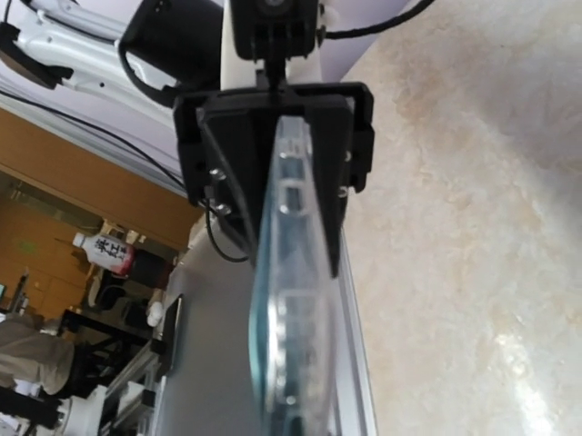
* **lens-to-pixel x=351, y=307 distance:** 44.9 centimetres
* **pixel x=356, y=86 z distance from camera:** 22.9 centimetres
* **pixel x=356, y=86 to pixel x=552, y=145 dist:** 19.0 centimetres
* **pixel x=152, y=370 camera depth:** 85.0 centimetres
